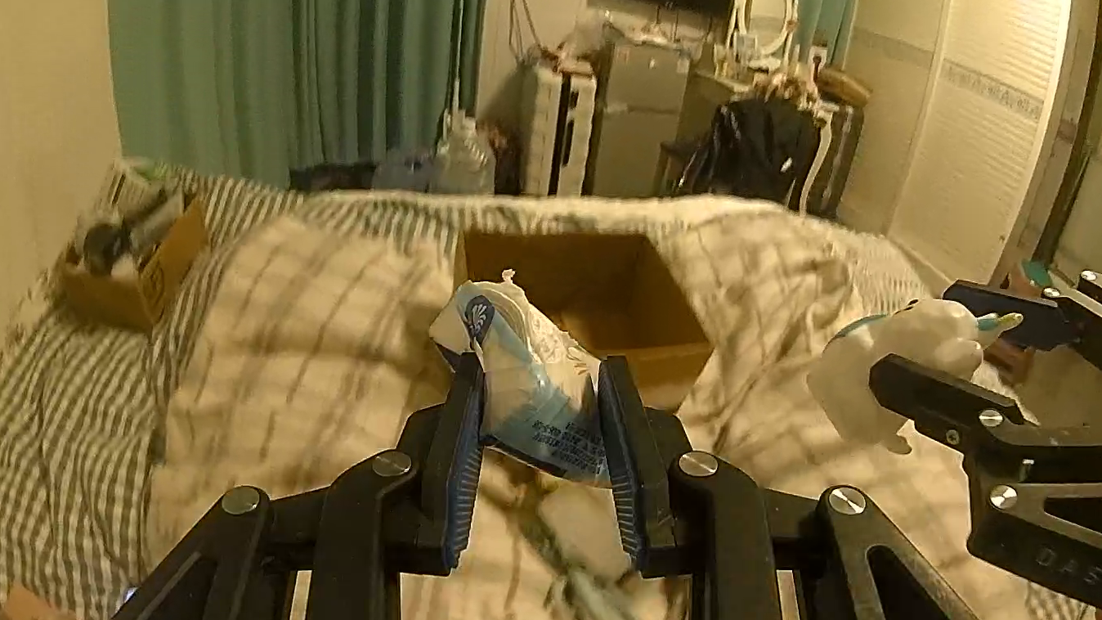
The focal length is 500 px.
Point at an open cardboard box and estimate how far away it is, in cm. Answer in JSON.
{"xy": [626, 328], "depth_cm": 57.8}
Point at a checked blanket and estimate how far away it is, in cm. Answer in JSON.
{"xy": [298, 337], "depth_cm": 42.2}
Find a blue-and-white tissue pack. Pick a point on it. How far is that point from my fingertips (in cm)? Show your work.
Where the fingertips would meet: pixel (540, 373), depth ≈ 13.1 cm
Blue-and-white tissue pack: pixel (520, 361), depth ≈ 10.3 cm
Ahead = object depth − fingertip depth = 10.3 − 13.1 = -2.8 cm
Right of the fingertips ≈ -0.4 cm
Down from the fingertips ≈ -1.0 cm
Straight-line distance = √(ahead² + right² + down²) = √((-2.8)² + (-0.4)² + (-1.0)²) = 3.0 cm
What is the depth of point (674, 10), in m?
2.37
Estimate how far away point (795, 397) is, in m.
0.43
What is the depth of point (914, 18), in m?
2.05
